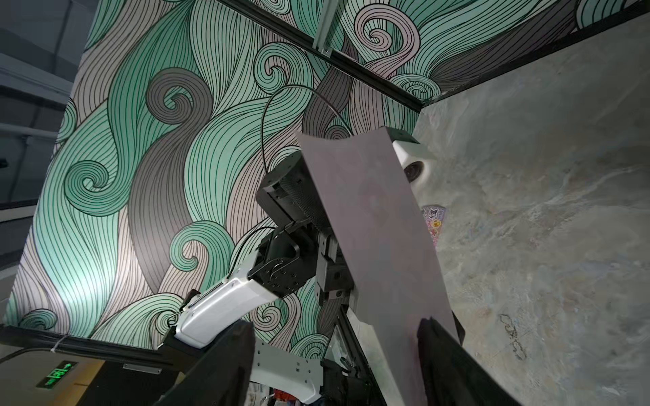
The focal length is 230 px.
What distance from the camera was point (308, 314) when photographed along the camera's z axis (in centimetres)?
83.3

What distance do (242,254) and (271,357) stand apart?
0.353 metres

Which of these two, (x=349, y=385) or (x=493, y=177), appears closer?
(x=493, y=177)

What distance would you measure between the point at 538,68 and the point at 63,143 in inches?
43.32

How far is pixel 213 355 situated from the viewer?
7.3cm

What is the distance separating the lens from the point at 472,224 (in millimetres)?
417

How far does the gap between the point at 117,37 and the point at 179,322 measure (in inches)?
28.38

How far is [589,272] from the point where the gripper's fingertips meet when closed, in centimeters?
33.4

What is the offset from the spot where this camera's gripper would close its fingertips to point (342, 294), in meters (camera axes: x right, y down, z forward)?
(0.010, 0.027, 0.107)

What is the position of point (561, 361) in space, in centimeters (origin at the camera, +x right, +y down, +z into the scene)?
(26.2, 17.1, 25.8)

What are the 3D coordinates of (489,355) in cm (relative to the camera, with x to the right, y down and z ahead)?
(22.9, 20.9, 32.9)

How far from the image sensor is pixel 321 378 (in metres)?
0.511

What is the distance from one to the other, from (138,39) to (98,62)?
11.8 centimetres

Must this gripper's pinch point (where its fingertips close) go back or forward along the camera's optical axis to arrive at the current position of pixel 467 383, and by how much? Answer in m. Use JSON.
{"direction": "back", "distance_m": 0.031}

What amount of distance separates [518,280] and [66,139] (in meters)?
1.056

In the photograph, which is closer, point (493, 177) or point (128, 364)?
point (493, 177)

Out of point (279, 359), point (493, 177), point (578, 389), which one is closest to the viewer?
point (578, 389)

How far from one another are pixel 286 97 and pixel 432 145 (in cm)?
45.4

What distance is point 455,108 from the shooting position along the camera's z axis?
0.558 m

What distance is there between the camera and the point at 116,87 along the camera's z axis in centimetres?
62.4

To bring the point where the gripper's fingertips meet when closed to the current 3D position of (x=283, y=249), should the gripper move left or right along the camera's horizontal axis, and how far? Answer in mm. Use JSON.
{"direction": "left", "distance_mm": 59}

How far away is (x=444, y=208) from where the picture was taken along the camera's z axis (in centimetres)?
49.6

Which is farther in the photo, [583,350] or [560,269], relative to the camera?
[560,269]

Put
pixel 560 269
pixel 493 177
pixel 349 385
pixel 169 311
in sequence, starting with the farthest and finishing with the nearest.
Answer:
pixel 169 311 → pixel 349 385 → pixel 493 177 → pixel 560 269

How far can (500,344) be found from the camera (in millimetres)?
320

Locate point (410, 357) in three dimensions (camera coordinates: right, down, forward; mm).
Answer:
(32, 59, 92)

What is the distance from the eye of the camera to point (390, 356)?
8.9cm
